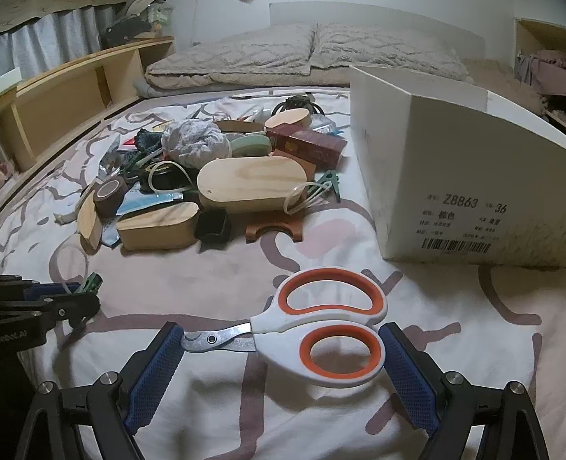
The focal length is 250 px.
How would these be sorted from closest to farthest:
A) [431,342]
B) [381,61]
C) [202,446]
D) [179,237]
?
[202,446], [431,342], [179,237], [381,61]

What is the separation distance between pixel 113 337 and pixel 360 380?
0.445ft

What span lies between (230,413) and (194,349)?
3.4cm

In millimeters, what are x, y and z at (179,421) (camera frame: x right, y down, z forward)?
(-47, 85, 83)

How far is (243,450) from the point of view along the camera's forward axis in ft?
0.240

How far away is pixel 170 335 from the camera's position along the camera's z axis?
8.5 cm

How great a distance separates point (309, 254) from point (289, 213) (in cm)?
4.0

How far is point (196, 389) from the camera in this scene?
9.6 cm

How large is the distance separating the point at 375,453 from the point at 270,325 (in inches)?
2.94

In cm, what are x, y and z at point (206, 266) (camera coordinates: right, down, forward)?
(-4.8, 2.2, 15.3)

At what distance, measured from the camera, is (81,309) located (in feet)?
0.397

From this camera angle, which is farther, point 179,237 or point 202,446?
point 179,237

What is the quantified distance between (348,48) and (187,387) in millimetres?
980

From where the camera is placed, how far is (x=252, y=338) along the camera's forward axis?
95 millimetres

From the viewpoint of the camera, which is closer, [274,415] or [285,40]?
[274,415]

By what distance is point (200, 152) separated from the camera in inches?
7.92

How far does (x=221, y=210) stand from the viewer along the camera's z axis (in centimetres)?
17.6

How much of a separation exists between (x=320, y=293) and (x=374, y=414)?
69mm

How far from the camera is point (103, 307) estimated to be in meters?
0.133

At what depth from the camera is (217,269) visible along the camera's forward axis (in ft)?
0.493

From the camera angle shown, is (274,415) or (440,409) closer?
(440,409)

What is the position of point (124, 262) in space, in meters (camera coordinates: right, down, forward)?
(-0.117, 0.022, 0.159)

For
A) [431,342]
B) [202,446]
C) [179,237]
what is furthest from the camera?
[179,237]
